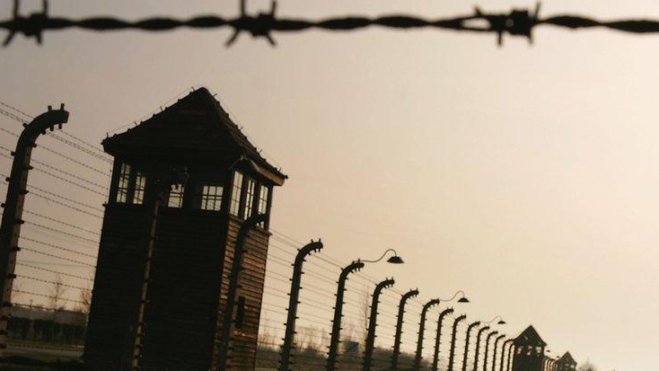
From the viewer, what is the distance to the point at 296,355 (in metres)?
17.0

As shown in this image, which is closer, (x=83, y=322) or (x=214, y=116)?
(x=214, y=116)

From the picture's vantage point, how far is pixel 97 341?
23608mm

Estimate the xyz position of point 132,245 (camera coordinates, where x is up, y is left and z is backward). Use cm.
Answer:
(-172, 563, -2392)

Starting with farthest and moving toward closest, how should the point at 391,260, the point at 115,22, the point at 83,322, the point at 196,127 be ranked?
the point at 83,322 > the point at 196,127 > the point at 391,260 > the point at 115,22

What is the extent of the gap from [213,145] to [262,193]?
255cm

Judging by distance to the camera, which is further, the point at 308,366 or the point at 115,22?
the point at 308,366

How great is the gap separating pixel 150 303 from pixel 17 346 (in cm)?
1028

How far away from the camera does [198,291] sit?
23168mm

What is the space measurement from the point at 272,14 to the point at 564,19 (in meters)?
1.08

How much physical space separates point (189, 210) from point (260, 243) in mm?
2776

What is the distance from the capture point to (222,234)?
23509 mm

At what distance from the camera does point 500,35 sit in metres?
2.99

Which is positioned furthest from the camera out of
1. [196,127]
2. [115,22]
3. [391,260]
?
[196,127]

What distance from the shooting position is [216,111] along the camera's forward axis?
26.3 meters

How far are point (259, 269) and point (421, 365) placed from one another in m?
6.40

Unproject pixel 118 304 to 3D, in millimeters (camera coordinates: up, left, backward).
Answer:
(-3387, 5964, -23688)

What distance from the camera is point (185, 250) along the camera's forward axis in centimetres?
2366

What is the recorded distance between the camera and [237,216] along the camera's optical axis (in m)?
24.3

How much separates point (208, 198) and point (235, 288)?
8562 millimetres

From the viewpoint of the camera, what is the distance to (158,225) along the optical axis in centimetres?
2389

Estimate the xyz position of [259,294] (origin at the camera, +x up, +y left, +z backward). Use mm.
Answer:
(-3420, 2188, -26161)

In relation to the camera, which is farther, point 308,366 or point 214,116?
point 308,366
